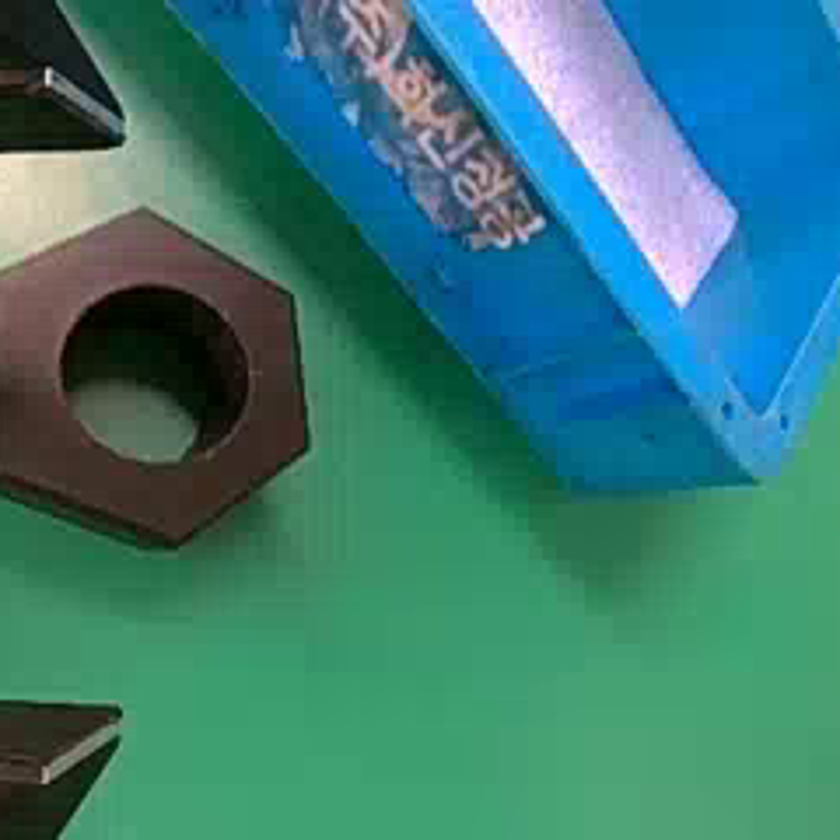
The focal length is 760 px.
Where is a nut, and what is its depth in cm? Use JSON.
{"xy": [134, 271], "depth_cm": 20.9}
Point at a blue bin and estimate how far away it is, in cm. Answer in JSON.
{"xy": [617, 166], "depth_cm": 39.1}
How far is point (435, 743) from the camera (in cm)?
30.0
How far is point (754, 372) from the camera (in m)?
0.316
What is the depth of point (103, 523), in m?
0.215
